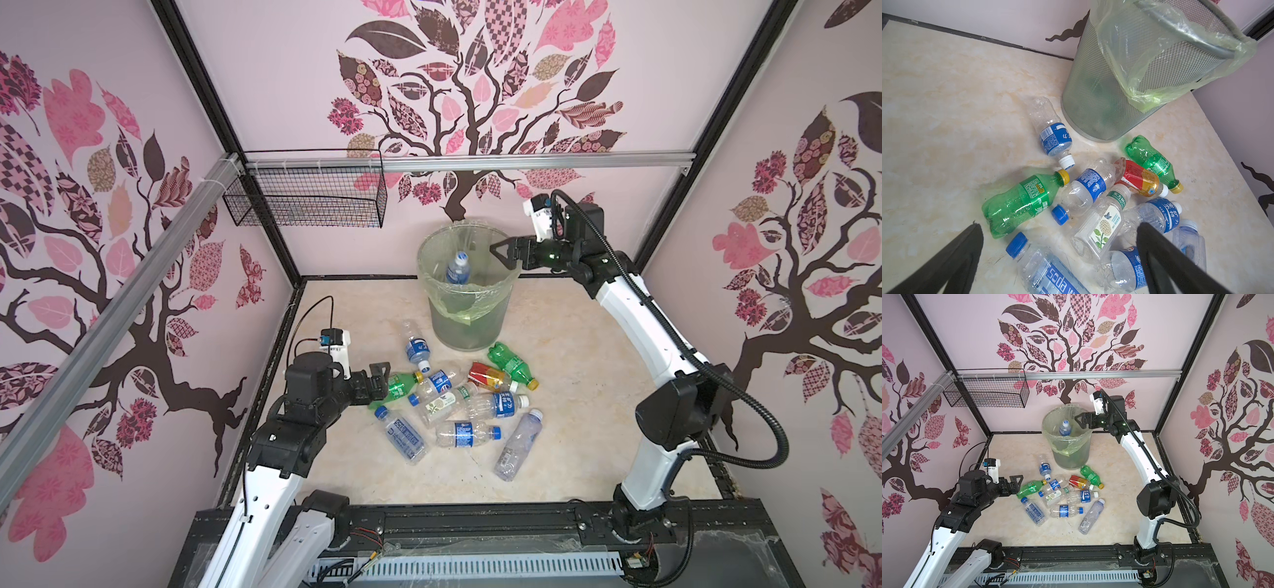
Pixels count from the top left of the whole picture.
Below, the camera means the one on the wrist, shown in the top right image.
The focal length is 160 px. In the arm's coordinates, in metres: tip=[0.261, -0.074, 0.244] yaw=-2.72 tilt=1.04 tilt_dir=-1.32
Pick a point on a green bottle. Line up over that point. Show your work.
Green bottle: at (1021, 201)
Going straight down, the gripper lands at: (1022, 244)
Offset right in the image ≈ -0.008 m
Offset up in the image ≈ 0.055 m
Image right, in the arm's axes = (cos(yaw), sin(yaw)) = (cos(-2.72), sin(-2.72)) = (-0.912, -0.409)
Image up, in the arm's axes = (-sin(yaw), cos(yaw)) = (0.409, -0.912)
Move = offset right · image right + offset up · image up = -0.008 · (-0.912, -0.409) + 0.055 · (0.409, -0.912) = (0.030, -0.047) m
Goal = tip + move = (0.261, -0.074) + (0.030, -0.047) = (0.291, -0.121) m
Distance to move = √(0.030² + (-0.047)²) = 0.056 m
Lined up before the move (within 0.02 m)? 0.056 ≥ 0.02, so no
